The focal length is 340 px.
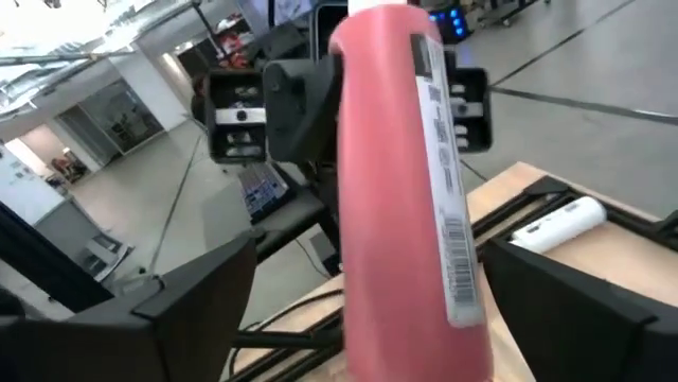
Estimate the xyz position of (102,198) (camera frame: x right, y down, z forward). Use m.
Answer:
(-3.553, 0.092, 5.115)

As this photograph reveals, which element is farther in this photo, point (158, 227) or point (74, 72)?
point (74, 72)

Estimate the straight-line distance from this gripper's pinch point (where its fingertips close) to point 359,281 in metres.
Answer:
0.011

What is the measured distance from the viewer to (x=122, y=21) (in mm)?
4215

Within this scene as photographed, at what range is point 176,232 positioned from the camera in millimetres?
3380

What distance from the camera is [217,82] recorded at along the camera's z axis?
0.207m

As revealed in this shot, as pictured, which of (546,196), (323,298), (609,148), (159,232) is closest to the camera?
(546,196)

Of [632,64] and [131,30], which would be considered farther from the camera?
[131,30]

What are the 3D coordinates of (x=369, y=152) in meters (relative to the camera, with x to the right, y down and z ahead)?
(0.010, -0.014, 0.117)

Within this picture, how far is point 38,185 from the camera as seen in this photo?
3.262 metres

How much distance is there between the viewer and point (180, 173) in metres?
4.730

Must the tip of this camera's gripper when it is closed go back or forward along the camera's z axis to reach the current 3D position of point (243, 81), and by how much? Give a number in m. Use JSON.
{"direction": "forward", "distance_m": 0.098}

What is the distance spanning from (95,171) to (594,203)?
5.842 m

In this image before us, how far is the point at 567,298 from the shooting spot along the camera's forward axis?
0.240 feet

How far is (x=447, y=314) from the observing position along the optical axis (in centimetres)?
10.1

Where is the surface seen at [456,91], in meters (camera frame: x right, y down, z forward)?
(0.080, -0.069, 0.236)

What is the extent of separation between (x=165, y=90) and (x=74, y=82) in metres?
1.033

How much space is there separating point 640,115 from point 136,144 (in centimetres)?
543.3

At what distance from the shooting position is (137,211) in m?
4.296

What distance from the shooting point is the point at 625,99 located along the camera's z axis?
2.101 meters

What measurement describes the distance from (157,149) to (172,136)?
296 mm

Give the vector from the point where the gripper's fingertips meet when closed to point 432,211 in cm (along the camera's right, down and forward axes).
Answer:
(1.9, -1.2, 0.1)

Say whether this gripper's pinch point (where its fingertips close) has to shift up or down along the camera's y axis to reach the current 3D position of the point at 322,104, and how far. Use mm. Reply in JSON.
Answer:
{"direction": "up", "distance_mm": 55}

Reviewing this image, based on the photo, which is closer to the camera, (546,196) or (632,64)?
(546,196)

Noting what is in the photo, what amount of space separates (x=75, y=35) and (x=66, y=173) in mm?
1764

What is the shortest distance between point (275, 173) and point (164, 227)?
2.962m

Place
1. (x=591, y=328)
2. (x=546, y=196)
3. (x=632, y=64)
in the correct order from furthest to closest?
(x=632, y=64)
(x=546, y=196)
(x=591, y=328)
